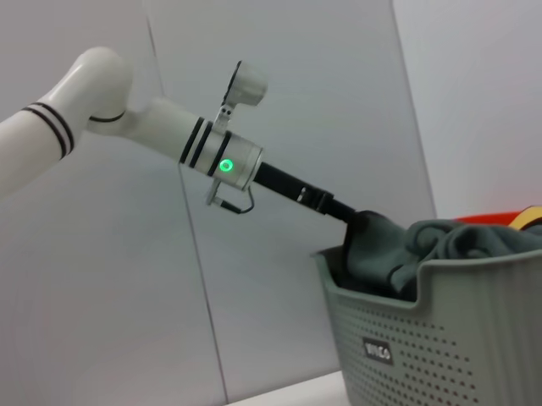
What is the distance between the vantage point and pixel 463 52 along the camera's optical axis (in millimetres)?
681

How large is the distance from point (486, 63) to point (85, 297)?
0.599 meters

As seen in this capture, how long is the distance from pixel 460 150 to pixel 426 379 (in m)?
0.402

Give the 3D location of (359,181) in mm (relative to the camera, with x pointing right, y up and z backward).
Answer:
(126, 35, -779)

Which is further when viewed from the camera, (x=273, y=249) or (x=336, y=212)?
(x=273, y=249)

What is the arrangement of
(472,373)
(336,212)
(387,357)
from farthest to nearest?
(336,212) > (387,357) > (472,373)

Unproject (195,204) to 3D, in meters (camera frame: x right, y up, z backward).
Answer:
(-0.115, 0.000, -0.722)

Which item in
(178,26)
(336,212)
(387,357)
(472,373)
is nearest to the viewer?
(472,373)

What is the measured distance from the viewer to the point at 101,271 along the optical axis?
0.692m

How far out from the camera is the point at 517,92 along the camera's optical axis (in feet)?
2.015

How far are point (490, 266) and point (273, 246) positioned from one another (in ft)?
1.408

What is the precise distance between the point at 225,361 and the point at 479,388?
427 millimetres

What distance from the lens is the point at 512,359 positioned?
0.348 metres

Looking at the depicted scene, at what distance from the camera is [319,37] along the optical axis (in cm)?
76.9

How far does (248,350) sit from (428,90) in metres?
0.461

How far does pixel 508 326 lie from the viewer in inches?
13.61

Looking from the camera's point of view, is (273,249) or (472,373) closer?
(472,373)

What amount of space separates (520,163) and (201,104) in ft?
1.392

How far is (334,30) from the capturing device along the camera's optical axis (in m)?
0.775

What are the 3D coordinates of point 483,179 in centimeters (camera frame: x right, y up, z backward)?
(27.9, 3.3, -69.5)

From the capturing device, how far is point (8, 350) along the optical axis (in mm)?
664

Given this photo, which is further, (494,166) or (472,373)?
(494,166)

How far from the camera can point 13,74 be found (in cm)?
67.0
